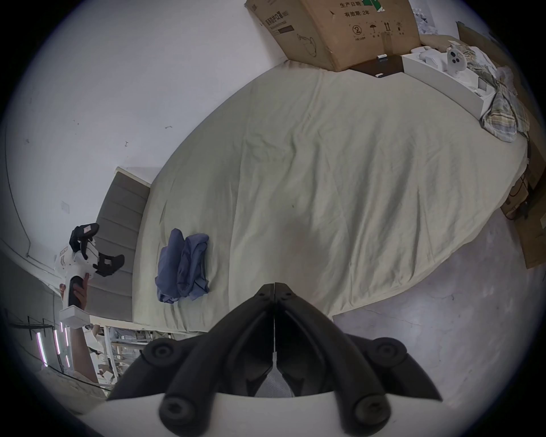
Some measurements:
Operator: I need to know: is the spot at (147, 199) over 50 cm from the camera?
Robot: yes
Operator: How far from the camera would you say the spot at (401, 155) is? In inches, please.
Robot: 8.1 in
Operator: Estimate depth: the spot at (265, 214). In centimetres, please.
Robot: 31.3 cm
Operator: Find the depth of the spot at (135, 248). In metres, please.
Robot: 0.861 m
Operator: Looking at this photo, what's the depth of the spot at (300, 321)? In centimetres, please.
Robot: 6.6 cm
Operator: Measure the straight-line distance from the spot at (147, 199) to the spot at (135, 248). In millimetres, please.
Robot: 461 mm
